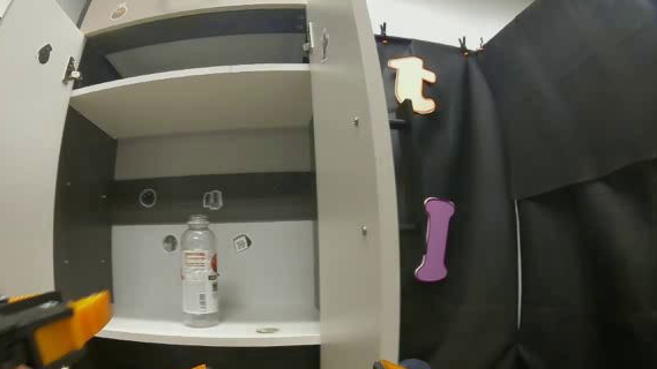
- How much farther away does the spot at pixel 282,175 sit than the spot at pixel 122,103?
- 0.219 m
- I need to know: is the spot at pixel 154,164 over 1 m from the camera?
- no
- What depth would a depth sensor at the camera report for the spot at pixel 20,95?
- 0.355 m
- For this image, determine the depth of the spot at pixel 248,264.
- 0.744 m
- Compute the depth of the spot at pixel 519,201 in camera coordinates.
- 1.140 m
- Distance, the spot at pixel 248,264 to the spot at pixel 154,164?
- 0.359 m
